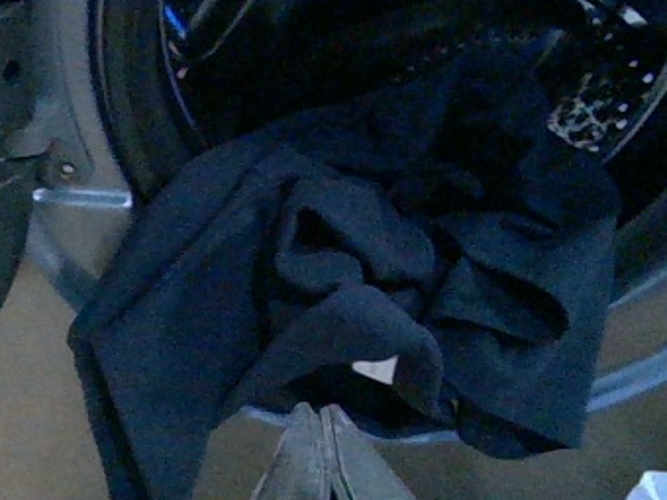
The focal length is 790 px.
Tell me the distance from the viewpoint to the spot at (503,142). Roughly is fine. Approximately 529 millimeters
Distance between the spot at (177,202) and the spot at (22,232) please
Roughly is fine. Approximately 90 millimeters
The spot at (538,393) vs the spot at (14,126): how much deeper into the scene is the first? Roughly is fine. Approximately 94 millimeters
Looking at this photo, what's the depth of the spot at (177,202)? Roughly is fine. Approximately 453 millimeters
What depth does the camera see the spot at (428,136) at? Roughly is fine. Approximately 546 millimeters
Distance of the spot at (22,232) from camera < 700 millimeters? Return a boolean. True
What's the range from the camera to the spot at (597,253)? Roughly is fine. Approximately 476 millimeters
